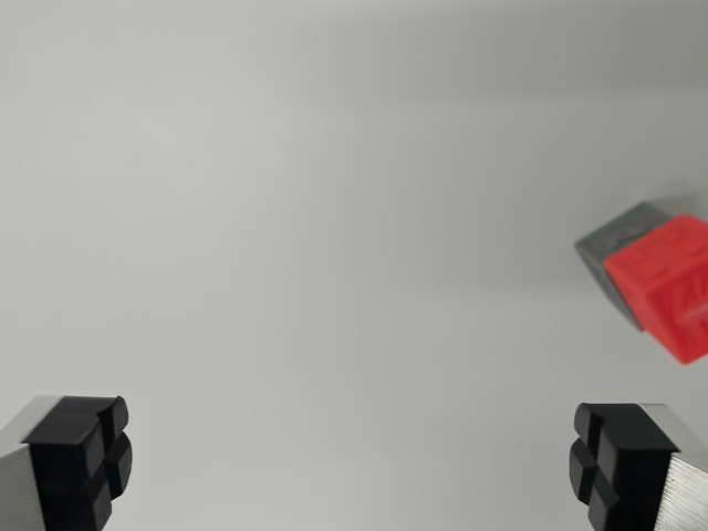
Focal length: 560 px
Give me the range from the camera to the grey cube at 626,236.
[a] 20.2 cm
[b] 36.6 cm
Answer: [b] 36.6 cm
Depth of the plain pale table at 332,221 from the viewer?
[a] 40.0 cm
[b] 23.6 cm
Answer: [a] 40.0 cm
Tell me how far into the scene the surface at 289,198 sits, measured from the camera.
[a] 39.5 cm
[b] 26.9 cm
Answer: [a] 39.5 cm
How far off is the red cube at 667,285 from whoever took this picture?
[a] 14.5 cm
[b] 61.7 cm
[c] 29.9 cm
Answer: [c] 29.9 cm
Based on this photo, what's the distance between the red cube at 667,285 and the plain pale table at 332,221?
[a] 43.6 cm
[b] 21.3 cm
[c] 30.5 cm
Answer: [b] 21.3 cm
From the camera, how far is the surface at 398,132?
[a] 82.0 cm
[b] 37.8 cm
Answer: [b] 37.8 cm
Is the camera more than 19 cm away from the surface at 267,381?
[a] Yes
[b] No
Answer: [a] Yes
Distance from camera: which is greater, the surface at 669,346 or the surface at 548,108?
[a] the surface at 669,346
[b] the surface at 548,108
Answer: [b] the surface at 548,108
